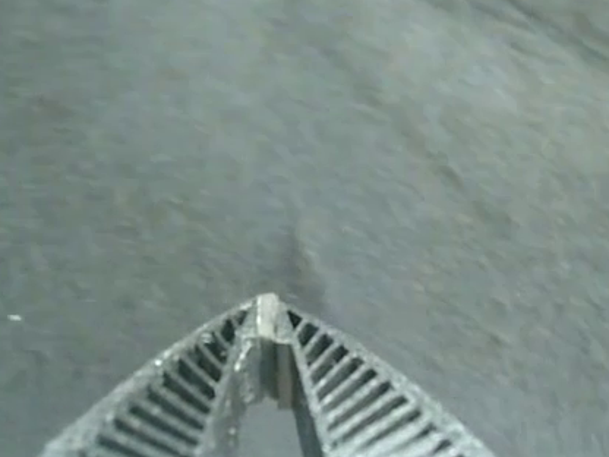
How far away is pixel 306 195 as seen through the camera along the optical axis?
193mm

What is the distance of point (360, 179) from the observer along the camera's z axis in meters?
0.19

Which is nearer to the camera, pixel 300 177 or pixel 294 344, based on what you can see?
pixel 294 344

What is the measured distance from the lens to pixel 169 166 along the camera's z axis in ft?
0.64

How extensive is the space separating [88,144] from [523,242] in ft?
0.42

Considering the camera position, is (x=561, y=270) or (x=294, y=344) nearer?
(x=294, y=344)

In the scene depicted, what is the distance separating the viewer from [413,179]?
7.63 inches

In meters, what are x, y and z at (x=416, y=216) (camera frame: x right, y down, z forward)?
(0.032, -0.004, 0.191)

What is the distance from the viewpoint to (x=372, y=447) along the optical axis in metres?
0.09

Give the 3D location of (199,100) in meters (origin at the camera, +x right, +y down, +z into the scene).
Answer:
(-0.031, -0.038, 0.201)

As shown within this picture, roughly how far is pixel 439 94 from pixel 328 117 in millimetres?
35

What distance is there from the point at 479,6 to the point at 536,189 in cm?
6.2

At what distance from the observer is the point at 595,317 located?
18.3 cm

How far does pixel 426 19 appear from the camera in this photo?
0.681ft

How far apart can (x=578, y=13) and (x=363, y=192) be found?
0.300ft

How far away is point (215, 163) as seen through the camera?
0.642ft

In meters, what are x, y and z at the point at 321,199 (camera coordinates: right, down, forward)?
(0.005, -0.008, 0.192)

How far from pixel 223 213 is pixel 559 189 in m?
0.10

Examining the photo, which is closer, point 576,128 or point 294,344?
point 294,344

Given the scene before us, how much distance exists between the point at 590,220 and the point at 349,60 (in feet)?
0.28

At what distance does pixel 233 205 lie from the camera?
0.630ft
